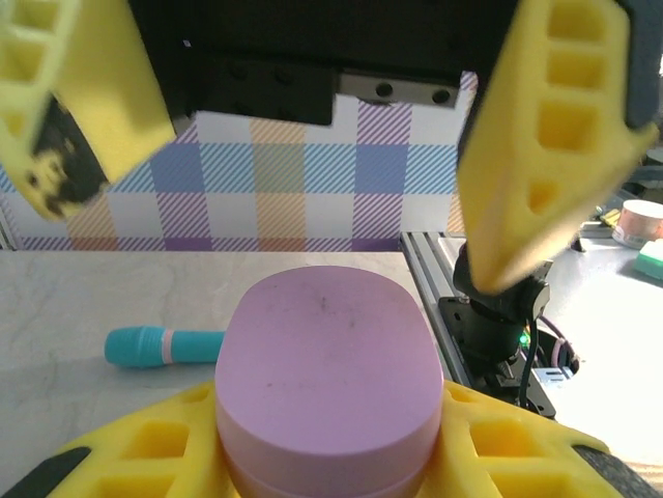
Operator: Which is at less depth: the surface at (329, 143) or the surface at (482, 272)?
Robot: the surface at (482, 272)
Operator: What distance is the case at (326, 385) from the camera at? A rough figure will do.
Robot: 0.06 m
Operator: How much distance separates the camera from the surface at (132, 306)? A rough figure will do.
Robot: 0.55 m
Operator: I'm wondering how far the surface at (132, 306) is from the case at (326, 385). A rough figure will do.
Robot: 0.55 m
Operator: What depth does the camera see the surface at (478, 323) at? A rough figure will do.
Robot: 0.45 m
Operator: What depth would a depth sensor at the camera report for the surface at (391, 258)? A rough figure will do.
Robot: 0.68 m
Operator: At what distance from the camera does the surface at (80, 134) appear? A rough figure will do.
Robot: 0.09 m
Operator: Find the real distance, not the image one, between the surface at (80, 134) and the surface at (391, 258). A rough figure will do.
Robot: 0.61 m
